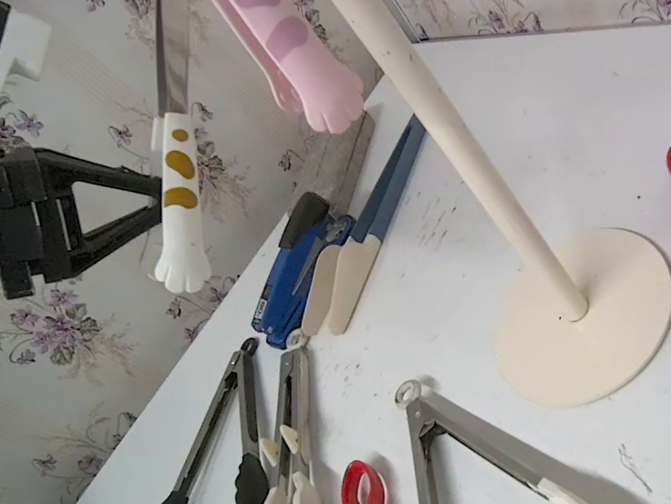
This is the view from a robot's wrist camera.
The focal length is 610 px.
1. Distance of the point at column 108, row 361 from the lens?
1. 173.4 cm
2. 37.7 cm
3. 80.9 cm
3
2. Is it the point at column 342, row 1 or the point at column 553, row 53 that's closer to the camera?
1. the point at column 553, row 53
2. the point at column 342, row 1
2
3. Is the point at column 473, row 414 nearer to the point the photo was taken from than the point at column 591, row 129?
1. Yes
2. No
1
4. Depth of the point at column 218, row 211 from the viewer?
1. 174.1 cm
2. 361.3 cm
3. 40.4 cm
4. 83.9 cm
4
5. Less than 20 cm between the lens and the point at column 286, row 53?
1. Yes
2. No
2
